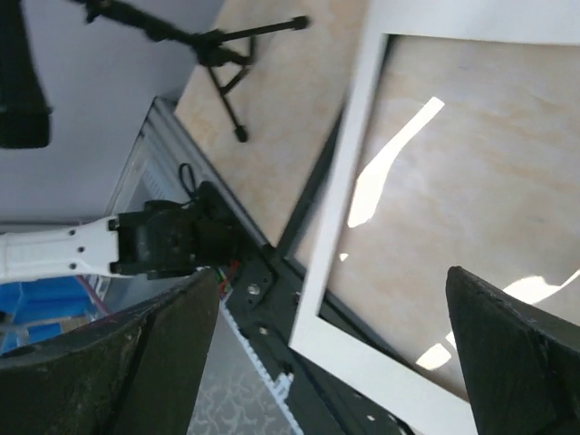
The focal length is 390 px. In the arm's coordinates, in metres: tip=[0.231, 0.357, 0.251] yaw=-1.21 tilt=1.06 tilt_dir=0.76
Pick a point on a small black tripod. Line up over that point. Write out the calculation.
Small black tripod: pixel (217, 50)
Going straight down, the gripper lands at: (488, 258)
Error right in the image ≈ -0.278 m
Error up in the image ≈ 0.235 m
Image right, in the arm's axes = (cos(yaw), sin(yaw)) = (cos(-1.21), sin(-1.21)) = (0.353, -0.936)
Image up, in the arm's axes = (-sin(yaw), cos(yaw)) = (0.936, 0.353)
Move = error right * image right + error up * image up = -0.278 * (0.353, -0.936) + 0.235 * (0.936, 0.353) = (0.122, 0.343) m
Goal = tip + move = (0.231, 0.357) + (0.122, 0.343) = (0.353, 0.700) m
Length of the move = sqrt(0.122^2 + 0.343^2) = 0.364 m
Lined up to begin with (within 0.02 m)? 0.364 >= 0.02, so no
